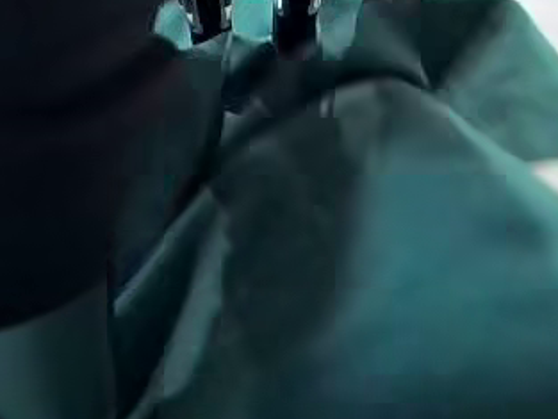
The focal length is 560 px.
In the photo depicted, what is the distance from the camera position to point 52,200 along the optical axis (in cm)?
6.0

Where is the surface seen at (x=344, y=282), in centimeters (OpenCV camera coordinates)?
(1.3, 1.5, 12.0)

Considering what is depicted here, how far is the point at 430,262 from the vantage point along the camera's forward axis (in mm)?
123

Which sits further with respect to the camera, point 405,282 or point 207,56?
point 207,56

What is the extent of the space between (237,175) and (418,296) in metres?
0.056

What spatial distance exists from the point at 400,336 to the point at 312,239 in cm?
3.0

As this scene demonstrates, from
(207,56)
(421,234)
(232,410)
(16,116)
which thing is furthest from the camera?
(207,56)

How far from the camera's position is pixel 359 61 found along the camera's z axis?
18.7cm

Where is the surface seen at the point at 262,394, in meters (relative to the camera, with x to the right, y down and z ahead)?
(-0.003, 0.033, 0.103)

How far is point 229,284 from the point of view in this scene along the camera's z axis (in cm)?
12.2

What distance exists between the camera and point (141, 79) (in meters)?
0.061

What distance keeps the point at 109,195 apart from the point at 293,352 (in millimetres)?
56

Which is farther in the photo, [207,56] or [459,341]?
[207,56]

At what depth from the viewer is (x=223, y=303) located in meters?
0.119

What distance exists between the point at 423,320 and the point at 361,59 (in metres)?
0.102

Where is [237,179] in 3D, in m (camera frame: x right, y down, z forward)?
(-0.011, -0.008, 0.149)

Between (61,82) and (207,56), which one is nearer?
(61,82)

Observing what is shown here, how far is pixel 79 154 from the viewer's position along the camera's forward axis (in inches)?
2.31

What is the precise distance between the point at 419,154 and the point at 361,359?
0.207ft

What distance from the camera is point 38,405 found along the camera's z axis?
0.071m

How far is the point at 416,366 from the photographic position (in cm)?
10.4

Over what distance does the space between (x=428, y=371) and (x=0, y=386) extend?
7.0 cm

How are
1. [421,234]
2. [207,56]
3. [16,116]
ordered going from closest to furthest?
[16,116] < [421,234] < [207,56]
